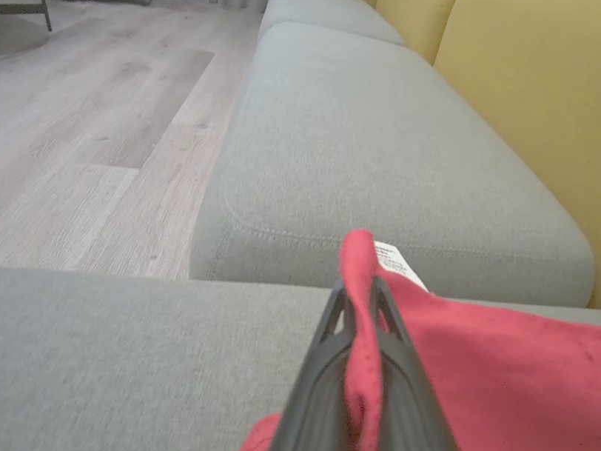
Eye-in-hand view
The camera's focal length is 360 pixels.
Tell me the distance from the viewpoint to the spot at 158,158. In m, please.
1.135
Give me the depth of the spot at 473,10. In m, please.
1.026
whether the spot at 42,282 is farther from the viewer than the spot at 155,124
no
Distance of the spot at 454,114 from the lens, in m?
0.728
Depth comparison between the spot at 342,224 and the spot at 86,391: which is farther?
spot at 342,224
